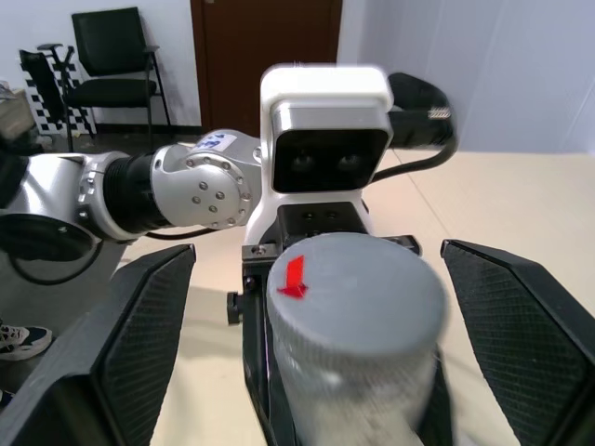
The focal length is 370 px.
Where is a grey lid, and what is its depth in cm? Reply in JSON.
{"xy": [373, 304], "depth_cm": 8.3}
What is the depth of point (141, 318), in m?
0.069
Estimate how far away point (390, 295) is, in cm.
8.7
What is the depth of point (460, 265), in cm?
9.3
